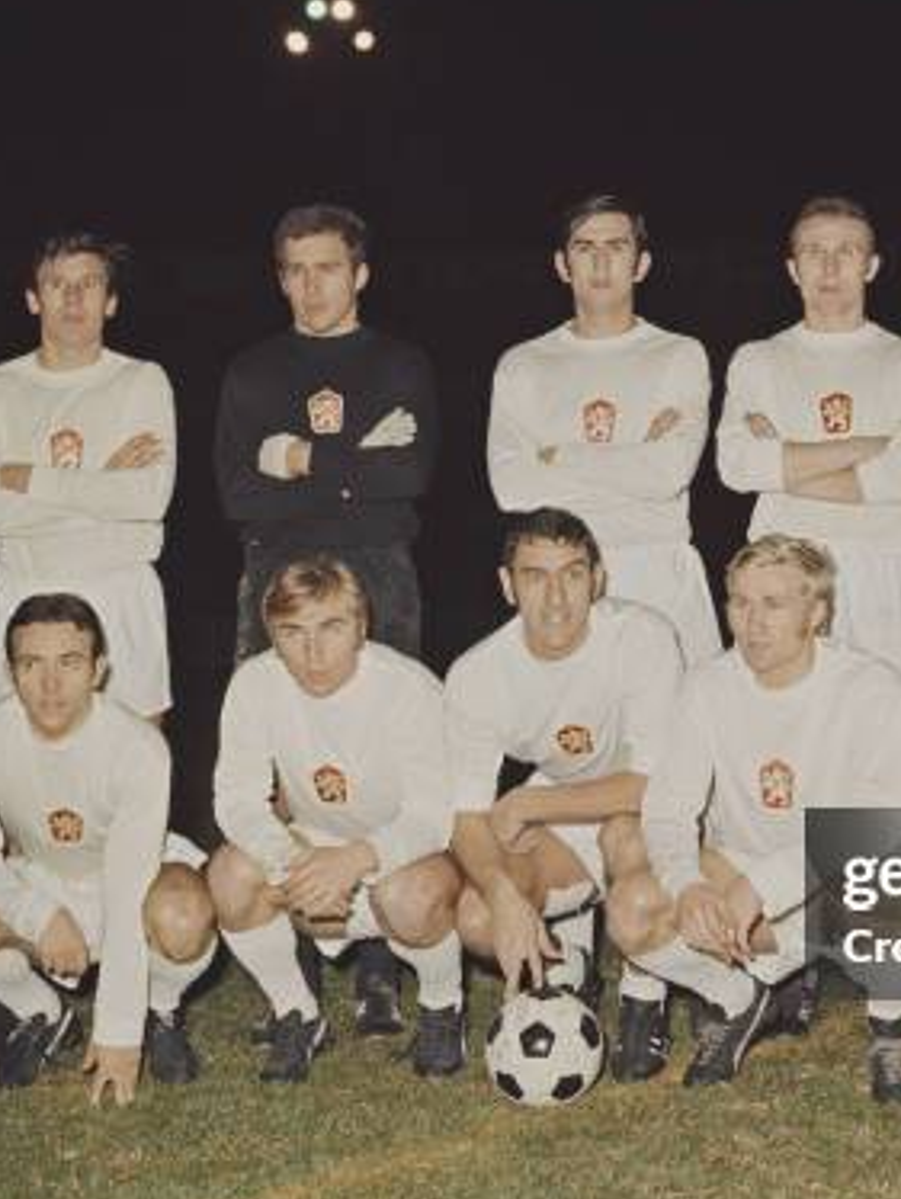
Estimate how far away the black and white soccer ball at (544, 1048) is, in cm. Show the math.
Endpoints: (484, 1048), (605, 1048)
Actual size ≈ 28.5 cm
Apparent size = 605 − 484 = 121 px
Focal length ≈ 2030 px
Depth = focal length × actual size / apparent size = 2030 × 28.5 / 121 = 478.1 cm
